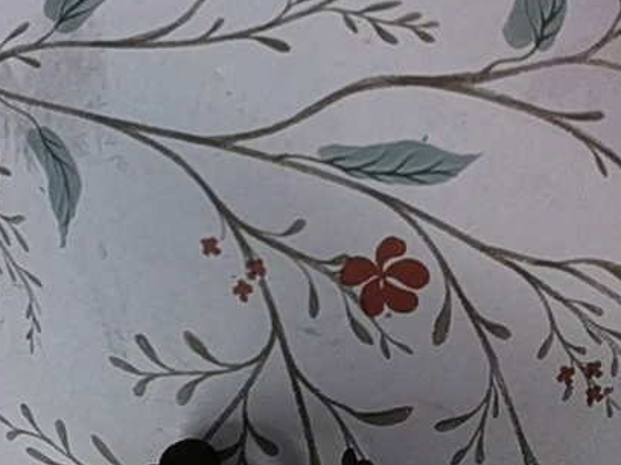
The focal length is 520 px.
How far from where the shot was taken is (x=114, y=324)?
4.04 inches

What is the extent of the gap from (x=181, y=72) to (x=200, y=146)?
16 mm

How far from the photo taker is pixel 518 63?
0.090 metres

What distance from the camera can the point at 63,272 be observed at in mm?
103

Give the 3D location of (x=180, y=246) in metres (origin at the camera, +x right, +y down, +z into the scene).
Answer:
(-0.026, 0.003, 0.100)

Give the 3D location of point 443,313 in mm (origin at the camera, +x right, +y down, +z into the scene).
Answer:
(25, 15, 95)

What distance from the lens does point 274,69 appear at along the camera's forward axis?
96 mm

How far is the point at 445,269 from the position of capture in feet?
0.311

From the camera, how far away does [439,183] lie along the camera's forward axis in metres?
0.094

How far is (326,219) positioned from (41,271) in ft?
0.208

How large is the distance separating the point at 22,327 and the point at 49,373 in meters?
0.012

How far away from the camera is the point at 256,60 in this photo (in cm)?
9.6

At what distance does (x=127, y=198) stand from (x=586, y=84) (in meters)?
0.095

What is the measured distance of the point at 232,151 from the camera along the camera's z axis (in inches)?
3.84

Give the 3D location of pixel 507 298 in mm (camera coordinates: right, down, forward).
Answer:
(38, 13, 94)

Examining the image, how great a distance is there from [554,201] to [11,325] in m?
0.120

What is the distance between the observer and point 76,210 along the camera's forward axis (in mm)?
102
